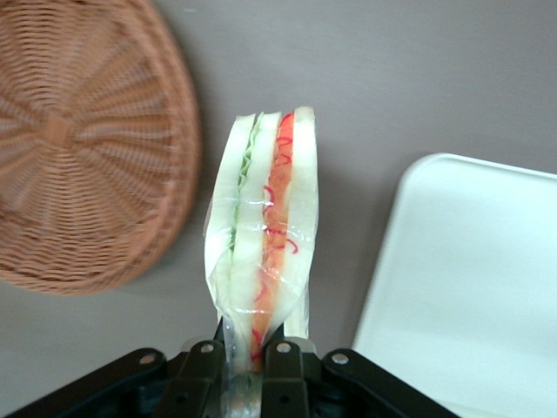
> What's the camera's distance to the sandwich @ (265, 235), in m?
About 0.142 m
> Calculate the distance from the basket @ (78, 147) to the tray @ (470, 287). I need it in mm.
About 388 mm
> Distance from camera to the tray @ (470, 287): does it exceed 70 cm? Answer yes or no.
No
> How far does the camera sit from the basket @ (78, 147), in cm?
About 31.2 cm
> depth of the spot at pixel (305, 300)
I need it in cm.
About 16.1 cm
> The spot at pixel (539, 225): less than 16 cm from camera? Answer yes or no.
No
